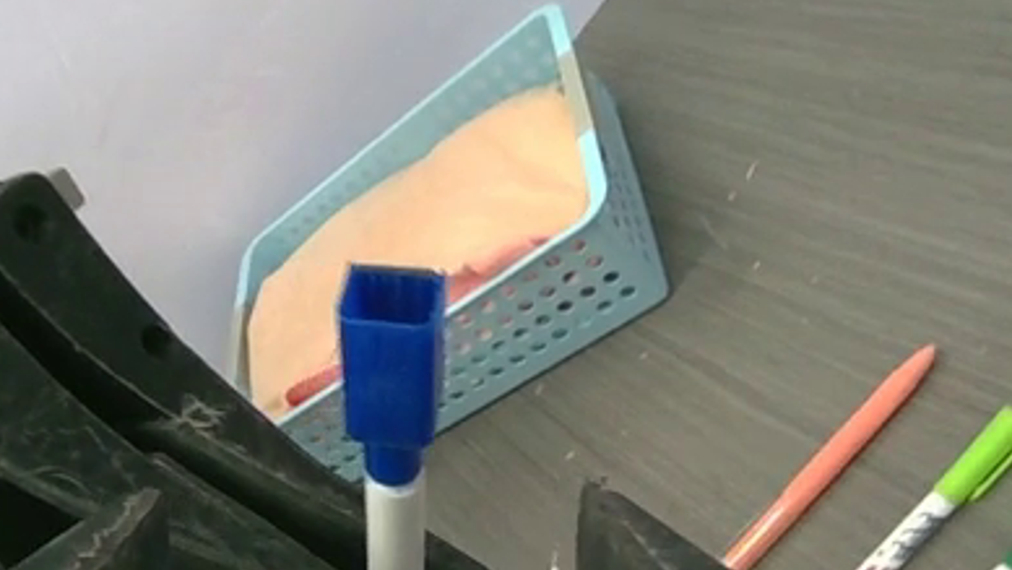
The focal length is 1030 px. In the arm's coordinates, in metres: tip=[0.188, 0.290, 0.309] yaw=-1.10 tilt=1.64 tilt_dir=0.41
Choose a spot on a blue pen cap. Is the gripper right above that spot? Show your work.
Blue pen cap: pixel (388, 316)
Where the gripper would land: (392, 523)
Gap right in the image ~ 0.021 m
Gap up in the image ~ 0.011 m
Image right, in the arm's axes = (cos(yaw), sin(yaw)) = (cos(-1.10), sin(-1.10)) = (0.454, -0.891)
Image up, in the arm's axes = (-sin(yaw), cos(yaw)) = (0.891, 0.454)
Move = gap right * image right + gap up * image up = 0.021 * (0.454, -0.891) + 0.011 * (0.891, 0.454) = (0.019, -0.014) m
Goal = tip + move = (0.188, 0.290) + (0.019, -0.014) = (0.207, 0.276) m
Length of the move = sqrt(0.019**2 + (-0.014)**2) = 0.024 m
Lined up (within 0.02 m)? 0.024 >= 0.02, so no
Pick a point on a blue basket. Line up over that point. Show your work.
Blue basket: pixel (591, 279)
Where the gripper would land: (392, 523)
Gap right in the image ~ -0.061 m, after correcting for the viewing angle (in raw pixels, the point is right of the landing spot)
Gap up in the image ~ 0.321 m
Image right, in the arm's axes = (cos(yaw), sin(yaw)) = (cos(-1.10), sin(-1.10)) = (0.454, -0.891)
Image up, in the arm's axes = (-sin(yaw), cos(yaw)) = (0.891, 0.454)
Move = gap right * image right + gap up * image up = -0.061 * (0.454, -0.891) + 0.321 * (0.891, 0.454) = (0.258, 0.200) m
Goal = tip + move = (0.188, 0.290) + (0.258, 0.200) = (0.446, 0.490) m
Length of the move = sqrt(0.258**2 + 0.200**2) = 0.326 m
Lined up before moving (within 0.02 m)? 0.326 >= 0.02, so no
